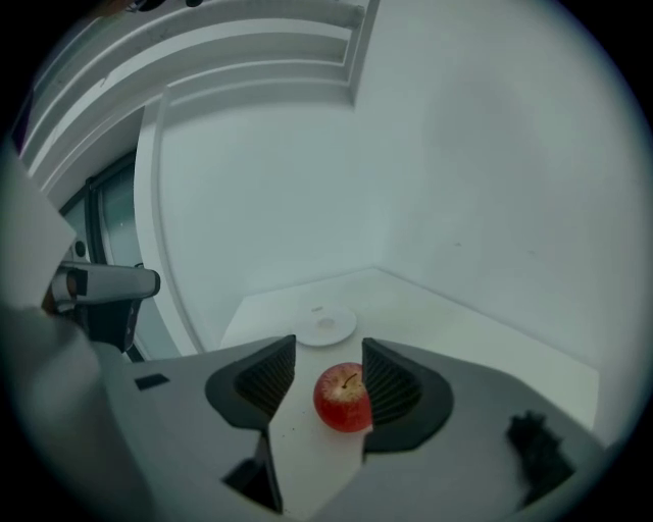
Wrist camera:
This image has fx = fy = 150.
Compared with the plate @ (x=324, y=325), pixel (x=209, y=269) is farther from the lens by 0.190 meters.
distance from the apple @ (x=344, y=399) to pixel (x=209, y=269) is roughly 0.661 meters
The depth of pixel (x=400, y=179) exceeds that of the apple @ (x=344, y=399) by 0.328 meters.
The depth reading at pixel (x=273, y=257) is 0.612 meters.
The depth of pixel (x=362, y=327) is 0.335 meters.
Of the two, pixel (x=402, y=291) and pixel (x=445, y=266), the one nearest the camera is pixel (x=445, y=266).
